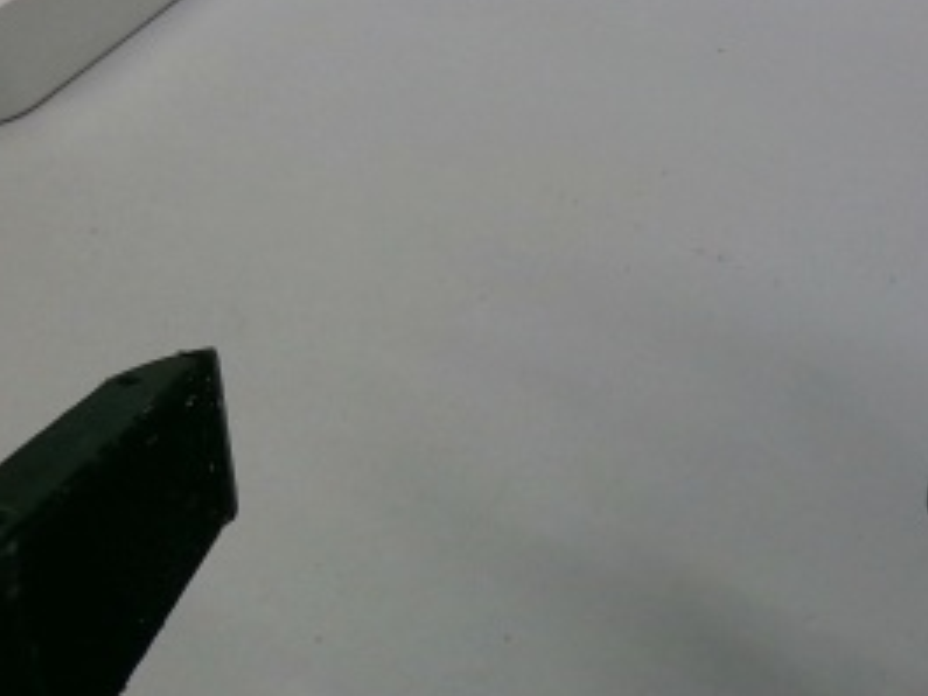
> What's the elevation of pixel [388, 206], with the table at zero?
Its height is 0.0 centimeters.
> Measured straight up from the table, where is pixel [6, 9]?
It's 2.9 centimeters up.
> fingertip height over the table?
The drop is 4.2 centimeters.
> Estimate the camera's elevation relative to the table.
The camera is at 13.2 centimeters.
